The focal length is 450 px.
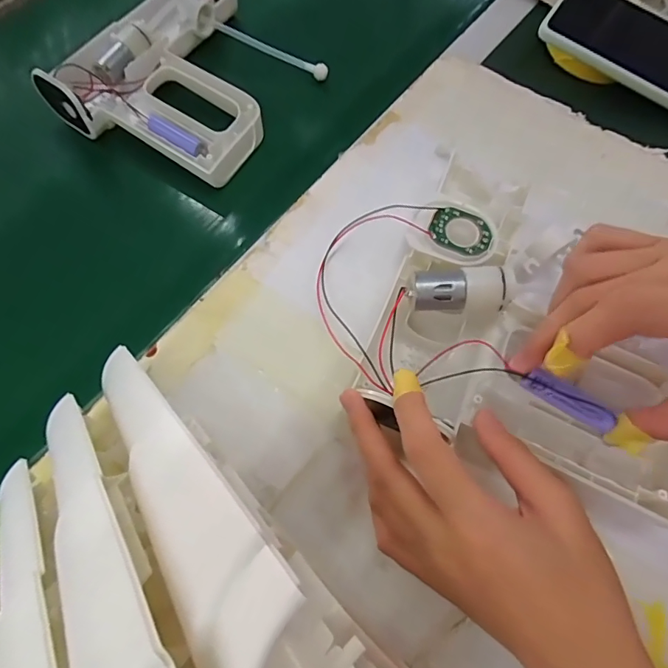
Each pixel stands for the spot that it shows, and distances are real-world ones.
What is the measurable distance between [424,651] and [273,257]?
251mm

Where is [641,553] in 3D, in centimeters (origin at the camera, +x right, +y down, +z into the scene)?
(16.7, 11.9, 24.7)

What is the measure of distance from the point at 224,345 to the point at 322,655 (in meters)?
0.193

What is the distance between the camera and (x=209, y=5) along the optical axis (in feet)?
1.403

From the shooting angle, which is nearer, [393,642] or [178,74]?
[393,642]

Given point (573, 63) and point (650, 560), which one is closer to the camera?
point (650, 560)

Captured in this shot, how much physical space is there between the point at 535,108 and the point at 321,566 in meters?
0.389

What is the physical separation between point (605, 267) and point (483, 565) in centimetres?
14.3

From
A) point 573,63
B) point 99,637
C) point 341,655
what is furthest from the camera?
point 573,63

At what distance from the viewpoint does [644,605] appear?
239 mm

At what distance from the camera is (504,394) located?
27.4 cm

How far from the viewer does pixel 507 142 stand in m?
0.373

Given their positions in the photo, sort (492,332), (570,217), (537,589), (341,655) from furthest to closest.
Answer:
1. (570,217)
2. (492,332)
3. (537,589)
4. (341,655)

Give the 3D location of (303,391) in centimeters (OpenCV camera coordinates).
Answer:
(-1.9, 3.7, 28.7)

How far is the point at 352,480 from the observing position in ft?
0.872

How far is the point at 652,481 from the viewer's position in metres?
0.243

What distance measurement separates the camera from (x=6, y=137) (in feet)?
2.254

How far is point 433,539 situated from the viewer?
201mm

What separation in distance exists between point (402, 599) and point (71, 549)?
0.567 feet

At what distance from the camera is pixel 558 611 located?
18.0 cm

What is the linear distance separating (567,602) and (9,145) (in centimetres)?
87.1

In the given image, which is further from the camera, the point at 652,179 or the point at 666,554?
the point at 652,179

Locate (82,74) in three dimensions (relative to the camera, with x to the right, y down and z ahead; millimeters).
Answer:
(-219, -226, 396)
